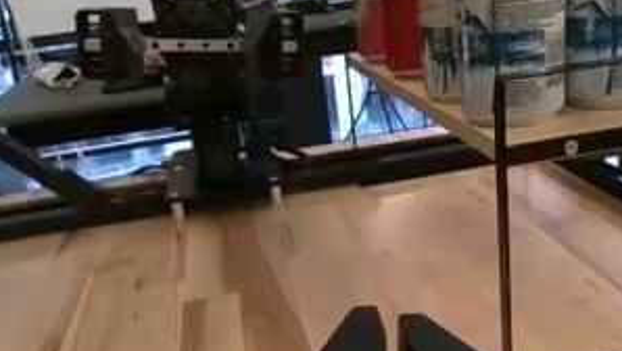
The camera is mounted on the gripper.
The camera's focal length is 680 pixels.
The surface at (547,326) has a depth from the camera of 43.7 cm.
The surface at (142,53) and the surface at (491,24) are 29.2 cm apart.
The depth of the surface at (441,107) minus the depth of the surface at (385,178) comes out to -34.0 cm.
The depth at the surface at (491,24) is 34.8 cm.
